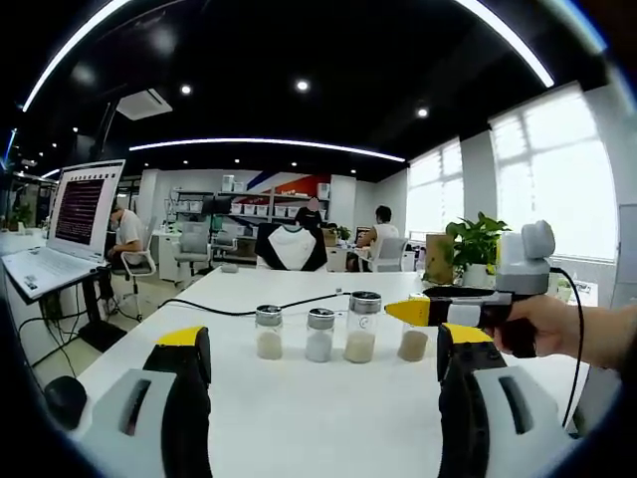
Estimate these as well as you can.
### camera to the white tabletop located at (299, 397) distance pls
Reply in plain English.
It's about 21.3 cm away.

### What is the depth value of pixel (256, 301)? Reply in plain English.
That's 57.5 cm.

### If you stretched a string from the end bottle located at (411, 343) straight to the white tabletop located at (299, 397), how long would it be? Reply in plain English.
Around 20.8 cm, point to point.

